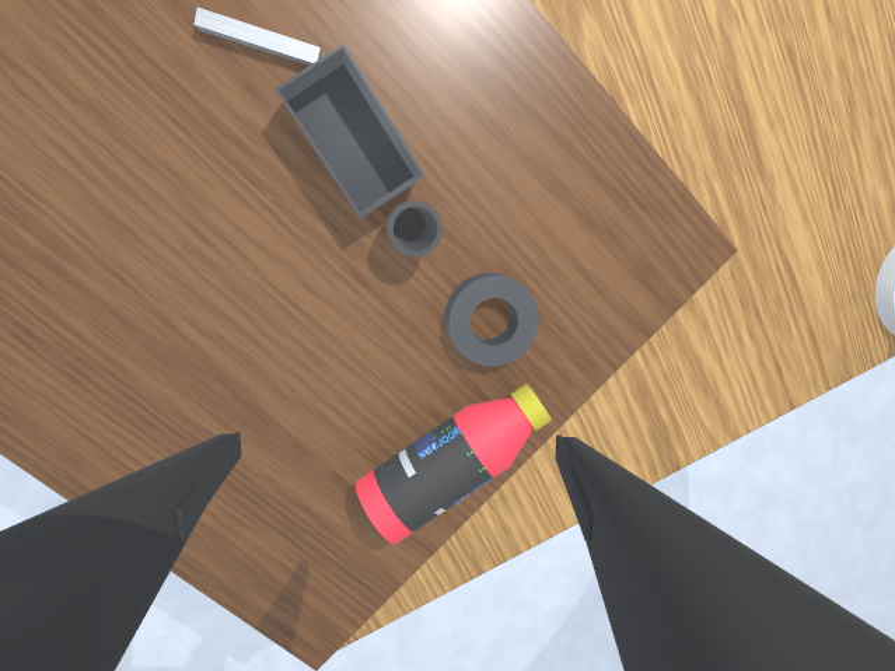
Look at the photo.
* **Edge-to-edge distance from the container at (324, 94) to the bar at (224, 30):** 4 mm
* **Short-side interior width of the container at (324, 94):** 41 mm
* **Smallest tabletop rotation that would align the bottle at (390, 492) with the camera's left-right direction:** 33°
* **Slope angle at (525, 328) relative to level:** 1°
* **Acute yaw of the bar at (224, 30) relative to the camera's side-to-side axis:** 16°
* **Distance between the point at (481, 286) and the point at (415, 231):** 55 mm
